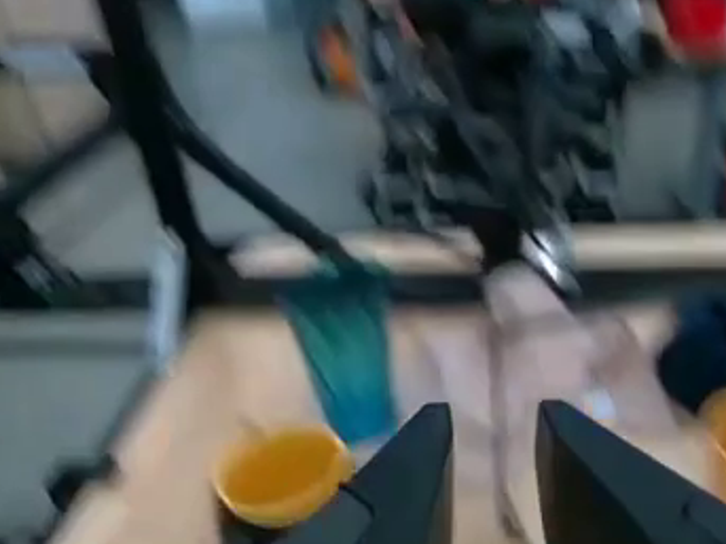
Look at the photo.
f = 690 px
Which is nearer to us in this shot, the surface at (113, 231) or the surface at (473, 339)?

The surface at (473, 339).

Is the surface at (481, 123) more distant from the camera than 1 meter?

No.

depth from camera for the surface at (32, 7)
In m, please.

3.58 meters.

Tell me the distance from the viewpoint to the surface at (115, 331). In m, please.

2.46 meters.

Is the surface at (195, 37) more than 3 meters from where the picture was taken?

Yes.

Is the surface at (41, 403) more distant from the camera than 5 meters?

No.

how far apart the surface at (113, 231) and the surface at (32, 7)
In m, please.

1.31 meters.

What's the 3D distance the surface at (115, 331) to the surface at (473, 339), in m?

2.03 meters.

